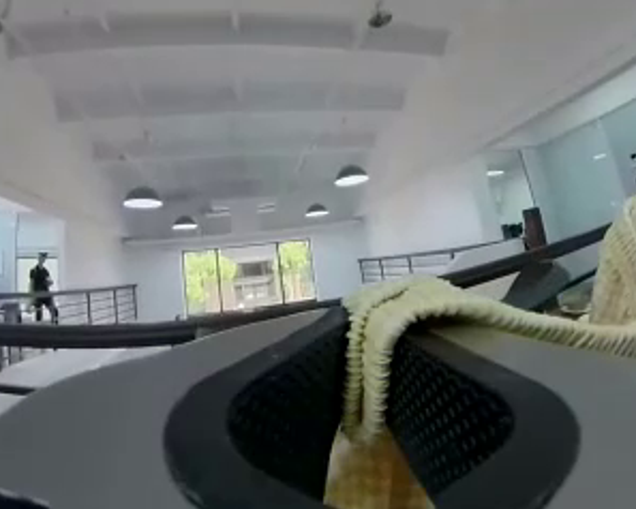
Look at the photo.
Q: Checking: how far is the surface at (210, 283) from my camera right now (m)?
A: 8.33 m
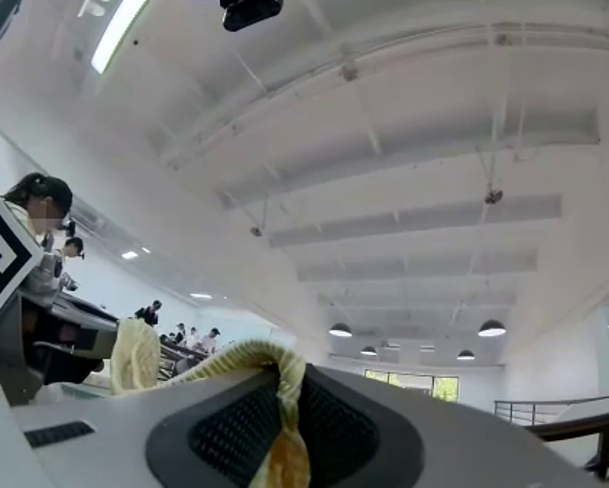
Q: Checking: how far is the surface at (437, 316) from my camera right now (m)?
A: 5.39 m
